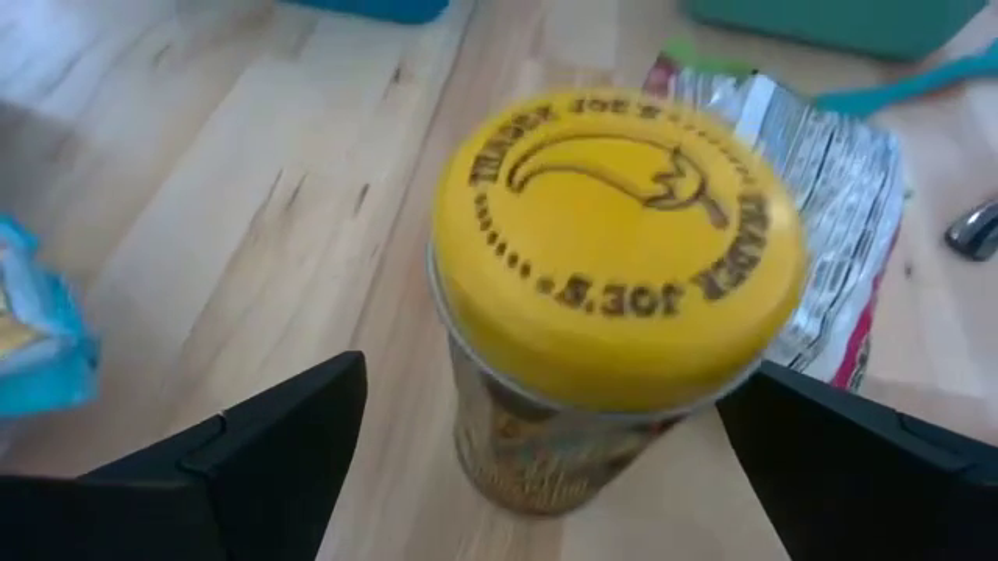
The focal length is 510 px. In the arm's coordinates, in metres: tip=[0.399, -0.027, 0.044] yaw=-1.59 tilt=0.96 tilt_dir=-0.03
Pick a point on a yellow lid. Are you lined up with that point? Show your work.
Yellow lid: pixel (616, 265)
Going straight down, the gripper lands at: (549, 373)
Error right in the picture ≈ 0.002 m
Error up in the picture ≈ -0.013 m (measured parallel to the ground, though from here the point appears above the landing spot)
Picture right, in the arm's axes = (cos(yaw), sin(yaw)) = (cos(-1.59), sin(-1.59)) = (-0.019, -1.000)
Picture up, in the arm's axes = (-sin(yaw), cos(yaw)) = (1.000, -0.019)
Move = error right × picture right + error up × picture up = 0.002 × (-0.019, -1.000) + (-0.013) × (1.000, -0.019) = (-0.013, -0.002) m
New position = tip + move = (0.399, -0.027) + (-0.013, -0.002) = (0.386, -0.029) m
Length of the move = √((-0.013)² + (-0.002)²) = 0.013 m
Lined up (within 0.02 m)? 0.013 < 0.02, so yes
